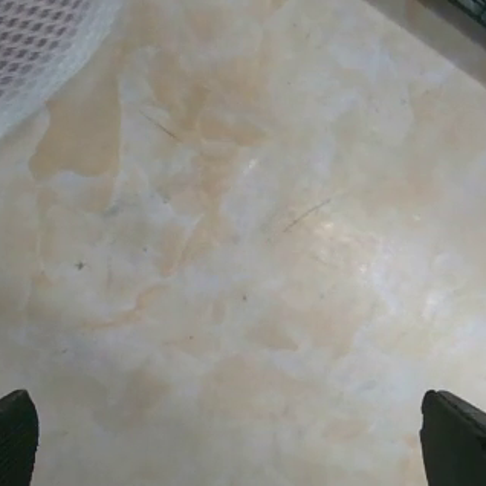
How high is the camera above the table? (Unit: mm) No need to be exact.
~238 mm
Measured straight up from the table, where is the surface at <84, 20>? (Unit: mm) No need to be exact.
~29 mm
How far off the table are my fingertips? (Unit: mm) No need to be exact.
~102 mm
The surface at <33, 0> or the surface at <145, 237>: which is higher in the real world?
the surface at <33, 0>
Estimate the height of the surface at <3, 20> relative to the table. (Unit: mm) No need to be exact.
~40 mm
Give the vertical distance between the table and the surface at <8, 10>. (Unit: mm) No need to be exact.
~40 mm
